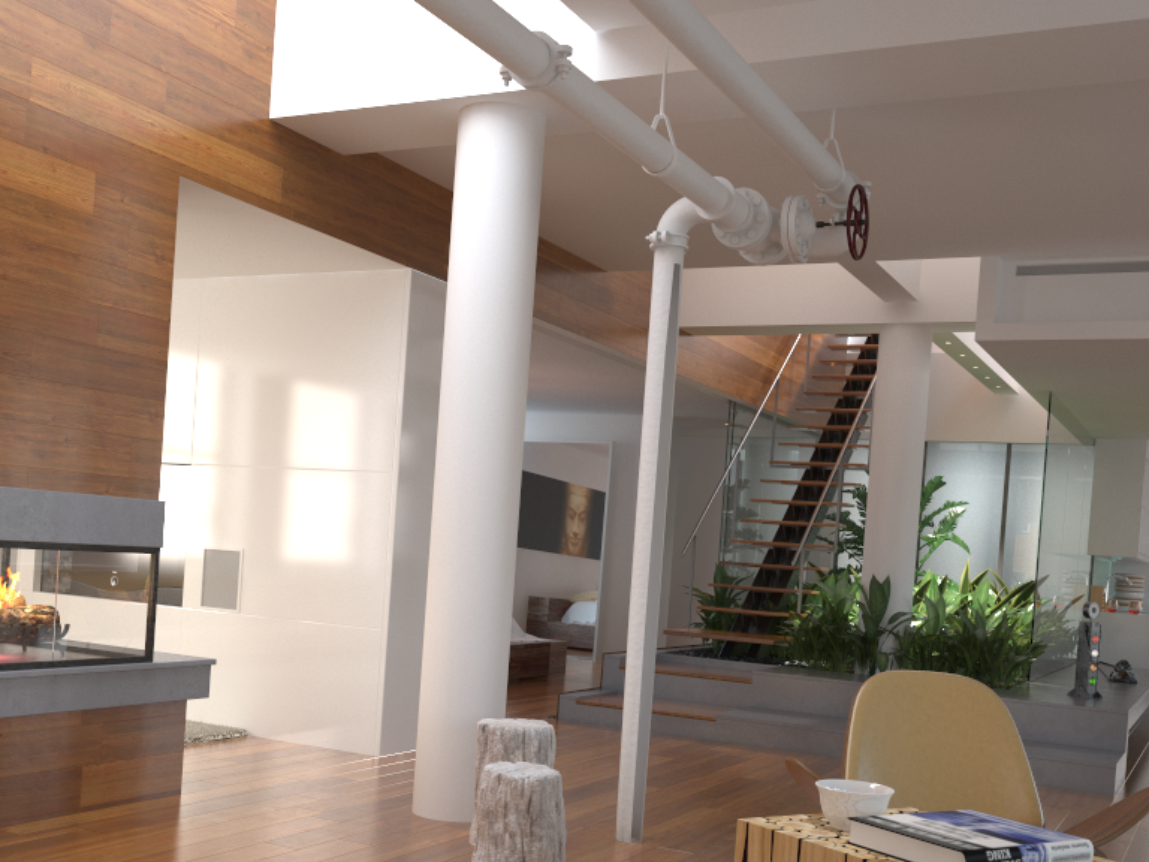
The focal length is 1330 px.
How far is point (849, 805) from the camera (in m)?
2.551
